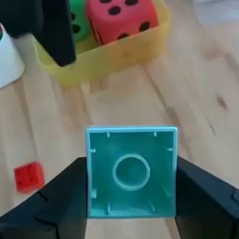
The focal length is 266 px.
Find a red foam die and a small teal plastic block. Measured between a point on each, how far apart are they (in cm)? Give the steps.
Red foam die: pixel (126, 11), depth ≈ 33.5 cm
Small teal plastic block: pixel (132, 172), depth ≈ 9.2 cm
Difference across the image ≈ 16.3 cm
Depth difference = 33.5 − 9.2 = 24.3 cm
Straight-line distance = √(difference across the image² + depth difference²) = √(16.3² + 24.3²) = 29.3 cm
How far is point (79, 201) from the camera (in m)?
0.08
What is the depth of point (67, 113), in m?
0.39
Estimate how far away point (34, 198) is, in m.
0.07
